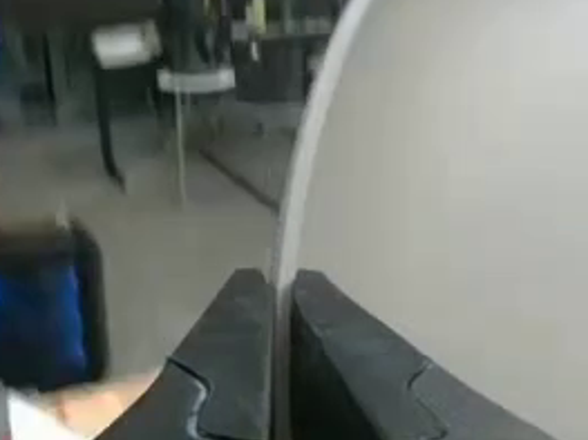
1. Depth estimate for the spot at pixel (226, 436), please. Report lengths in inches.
2.4
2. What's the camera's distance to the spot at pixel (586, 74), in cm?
16.6
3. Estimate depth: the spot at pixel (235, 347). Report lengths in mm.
80
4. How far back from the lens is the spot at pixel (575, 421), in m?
0.160
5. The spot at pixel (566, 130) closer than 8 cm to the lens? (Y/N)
N
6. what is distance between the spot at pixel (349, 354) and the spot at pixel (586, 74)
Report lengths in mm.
115
